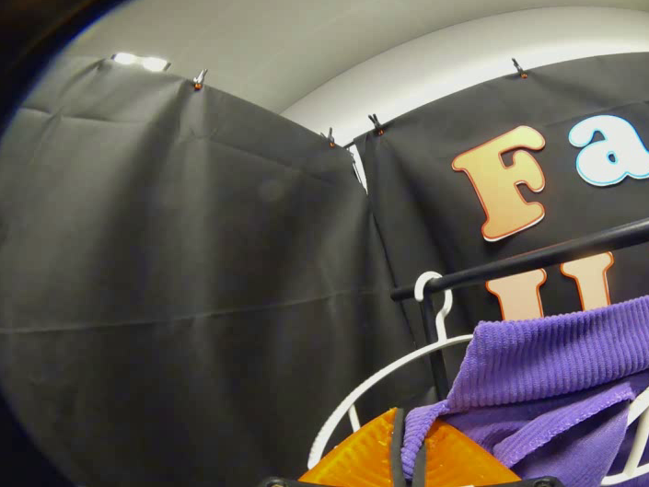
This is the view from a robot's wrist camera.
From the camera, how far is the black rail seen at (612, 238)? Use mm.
135
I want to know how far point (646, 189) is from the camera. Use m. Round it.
0.35
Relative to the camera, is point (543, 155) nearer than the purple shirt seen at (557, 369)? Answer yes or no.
no
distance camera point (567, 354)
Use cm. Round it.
9
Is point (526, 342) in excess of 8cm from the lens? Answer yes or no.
yes
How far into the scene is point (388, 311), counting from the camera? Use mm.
801
